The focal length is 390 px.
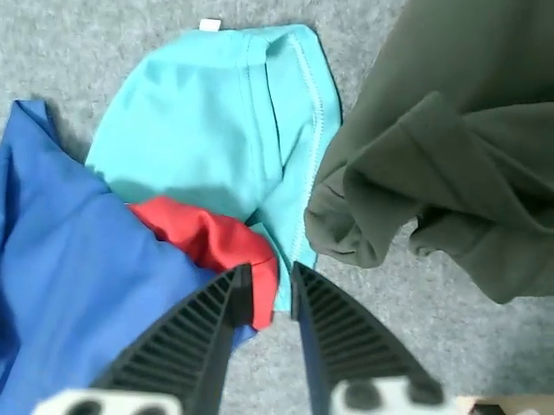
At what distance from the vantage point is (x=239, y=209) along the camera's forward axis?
0.233 meters

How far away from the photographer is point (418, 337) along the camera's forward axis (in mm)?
233

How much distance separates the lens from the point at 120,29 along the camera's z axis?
0.836ft

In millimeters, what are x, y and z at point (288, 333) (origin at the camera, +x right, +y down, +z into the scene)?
(12, 82, 250)

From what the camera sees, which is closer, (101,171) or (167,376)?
(167,376)

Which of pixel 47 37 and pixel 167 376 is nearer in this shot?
pixel 167 376

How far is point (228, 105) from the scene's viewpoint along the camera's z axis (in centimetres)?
22.7

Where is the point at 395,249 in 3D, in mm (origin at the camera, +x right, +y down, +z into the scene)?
(72, 26, 227)

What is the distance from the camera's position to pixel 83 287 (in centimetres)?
21.6

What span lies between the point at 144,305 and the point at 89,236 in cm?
5.4

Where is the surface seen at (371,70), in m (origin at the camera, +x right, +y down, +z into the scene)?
(0.054, -0.070, 0.207)

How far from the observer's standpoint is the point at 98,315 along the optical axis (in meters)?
0.208

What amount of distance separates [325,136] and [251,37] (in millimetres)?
68

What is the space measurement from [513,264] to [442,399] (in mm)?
147

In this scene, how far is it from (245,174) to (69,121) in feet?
0.444

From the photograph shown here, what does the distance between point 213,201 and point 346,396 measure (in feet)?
0.568

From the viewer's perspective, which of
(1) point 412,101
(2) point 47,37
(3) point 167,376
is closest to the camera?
(3) point 167,376

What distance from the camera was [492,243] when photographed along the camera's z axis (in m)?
0.192

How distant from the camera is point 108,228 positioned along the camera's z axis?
217 mm

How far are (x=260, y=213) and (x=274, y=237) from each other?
1.7 cm

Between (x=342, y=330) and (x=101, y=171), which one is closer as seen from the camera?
(x=342, y=330)

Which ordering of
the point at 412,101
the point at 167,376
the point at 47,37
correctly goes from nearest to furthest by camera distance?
the point at 167,376 < the point at 412,101 < the point at 47,37

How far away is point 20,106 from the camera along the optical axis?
0.872 ft
